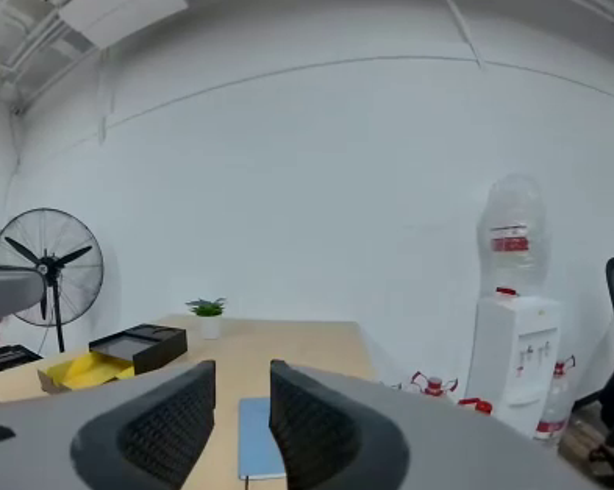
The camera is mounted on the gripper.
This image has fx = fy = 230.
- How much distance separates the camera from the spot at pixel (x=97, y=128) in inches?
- ~48.9 inches
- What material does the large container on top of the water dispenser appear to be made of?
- Clear plastic
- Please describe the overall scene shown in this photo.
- The photo shows a room with a plain white wall and a light wood-coloured table, on which there are a blue notebook, a small potted plant and open boxes in black and yellow. A black fan stands on the left, while a white water dispenser and bottles with red caps are on the right. The dark jaws of a gripper extend into the foreground.
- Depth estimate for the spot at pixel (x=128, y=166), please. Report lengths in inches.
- ~48.0 inches
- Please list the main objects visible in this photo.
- Fan, potted plant, boxes, notebook, table, water dispenser, bottles, gripper
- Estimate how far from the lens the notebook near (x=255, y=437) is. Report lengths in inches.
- ~13.1 inches
